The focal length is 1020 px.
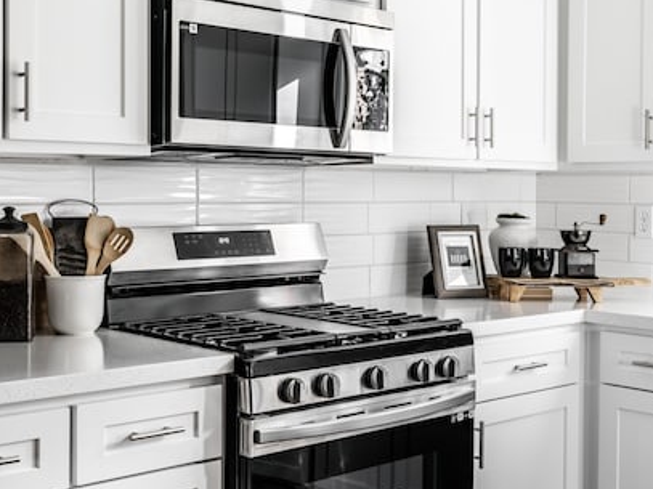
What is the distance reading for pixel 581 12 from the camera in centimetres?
339

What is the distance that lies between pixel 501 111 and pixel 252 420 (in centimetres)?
154

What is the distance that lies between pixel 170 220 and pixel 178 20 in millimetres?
643

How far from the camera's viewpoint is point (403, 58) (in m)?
2.93

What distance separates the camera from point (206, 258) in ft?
8.93

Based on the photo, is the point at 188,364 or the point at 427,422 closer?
the point at 188,364

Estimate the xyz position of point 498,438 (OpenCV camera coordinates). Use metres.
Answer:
(0.47, 0.53, 2.85)

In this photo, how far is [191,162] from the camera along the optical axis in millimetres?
2772

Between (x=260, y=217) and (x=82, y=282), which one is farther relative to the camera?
(x=260, y=217)

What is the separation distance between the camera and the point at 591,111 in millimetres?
3366

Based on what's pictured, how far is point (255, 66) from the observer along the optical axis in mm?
2486

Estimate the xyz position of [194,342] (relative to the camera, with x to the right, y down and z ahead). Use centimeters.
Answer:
(-29, 21, 223)

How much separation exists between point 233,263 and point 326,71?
0.58m

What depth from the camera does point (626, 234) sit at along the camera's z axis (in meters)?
3.60

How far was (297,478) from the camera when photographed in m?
2.18

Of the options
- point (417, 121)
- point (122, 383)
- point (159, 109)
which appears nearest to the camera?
point (122, 383)

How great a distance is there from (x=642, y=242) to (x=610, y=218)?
0.49 feet

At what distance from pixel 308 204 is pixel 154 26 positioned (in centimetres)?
93

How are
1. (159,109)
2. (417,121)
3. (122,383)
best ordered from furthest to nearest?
(417,121), (159,109), (122,383)

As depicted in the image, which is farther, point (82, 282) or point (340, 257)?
point (340, 257)

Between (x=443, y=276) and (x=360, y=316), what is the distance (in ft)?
2.27

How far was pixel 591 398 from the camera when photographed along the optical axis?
10.2 feet

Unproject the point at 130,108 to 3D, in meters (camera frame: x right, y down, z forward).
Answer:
(-0.45, -0.31, 2.31)
